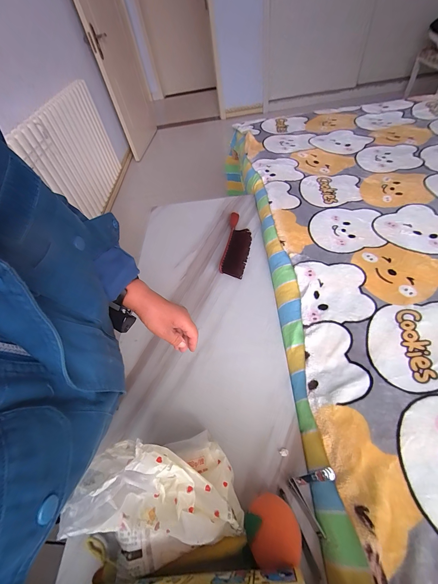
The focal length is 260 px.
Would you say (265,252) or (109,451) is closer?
(109,451)

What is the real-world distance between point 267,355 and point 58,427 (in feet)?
1.431

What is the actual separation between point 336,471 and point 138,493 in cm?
28.9

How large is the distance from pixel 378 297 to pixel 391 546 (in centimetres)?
42.4

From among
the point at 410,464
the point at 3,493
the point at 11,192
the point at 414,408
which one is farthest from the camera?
the point at 414,408

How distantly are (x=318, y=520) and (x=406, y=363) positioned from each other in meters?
0.306

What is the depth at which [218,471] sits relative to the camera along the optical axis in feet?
1.314

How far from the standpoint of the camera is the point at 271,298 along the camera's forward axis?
642mm

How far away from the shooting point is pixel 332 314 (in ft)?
1.812

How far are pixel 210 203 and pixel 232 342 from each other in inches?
22.59

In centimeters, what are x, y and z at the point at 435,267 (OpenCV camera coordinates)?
(52.2, -5.9, 61.6)

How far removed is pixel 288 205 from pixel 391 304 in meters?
0.415

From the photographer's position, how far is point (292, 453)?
447mm

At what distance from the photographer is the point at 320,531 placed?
1.225ft

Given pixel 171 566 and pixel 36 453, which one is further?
pixel 171 566

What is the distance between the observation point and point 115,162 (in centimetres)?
218.5

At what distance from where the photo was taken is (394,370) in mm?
471

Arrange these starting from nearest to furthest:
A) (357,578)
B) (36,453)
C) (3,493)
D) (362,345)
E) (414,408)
(3,493), (36,453), (357,578), (414,408), (362,345)

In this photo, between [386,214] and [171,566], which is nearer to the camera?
[171,566]

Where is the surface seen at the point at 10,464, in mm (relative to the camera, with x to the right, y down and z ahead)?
(-121, 100, 149)

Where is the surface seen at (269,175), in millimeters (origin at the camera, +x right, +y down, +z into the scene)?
(185, -424, 927)

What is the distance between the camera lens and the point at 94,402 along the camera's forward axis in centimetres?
24.4

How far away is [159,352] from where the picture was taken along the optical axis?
1.926 feet
